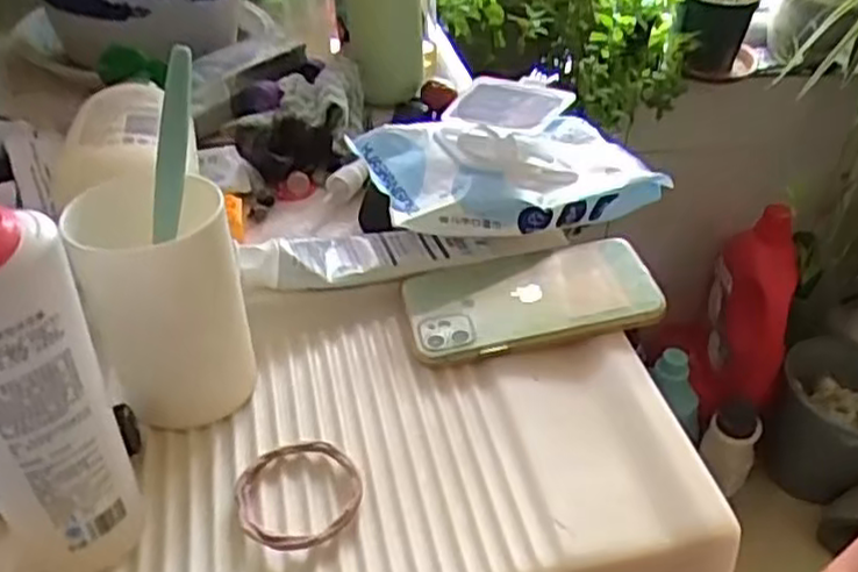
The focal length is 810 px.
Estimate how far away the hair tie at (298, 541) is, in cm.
38.0
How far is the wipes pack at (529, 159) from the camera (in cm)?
55.1
